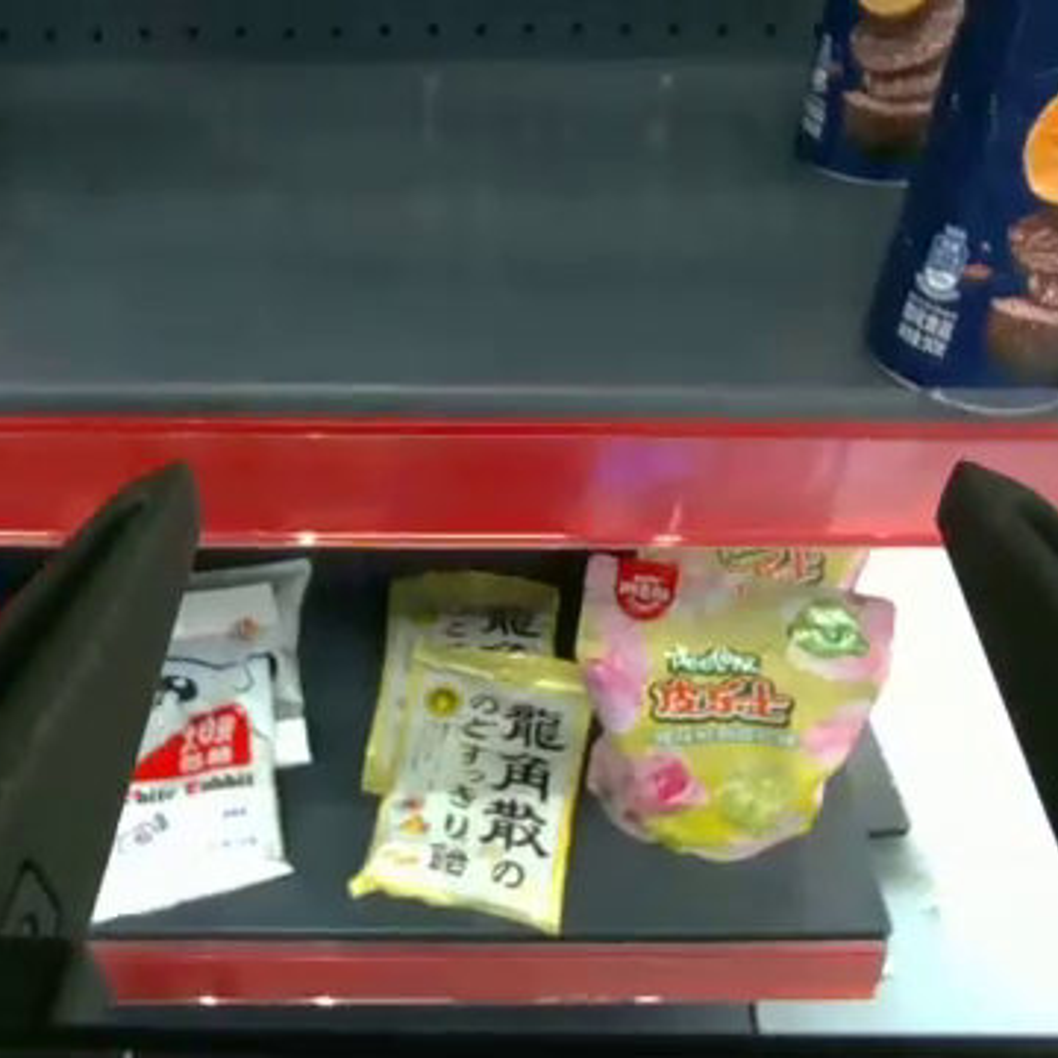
**Question:** Grasp planning: width of the yellow-white packet at (x=471, y=847)?
**Answer:** Approximately 12.2 centimeters.

**Question:** What's the overall length of the yellow-white packet at (x=471, y=847)?
**Answer:** close to 18.8 centimeters

**Question:** Report the depth value at the yellow-white packet at (x=471, y=847).
**Answer:** 63.0 centimeters or so.

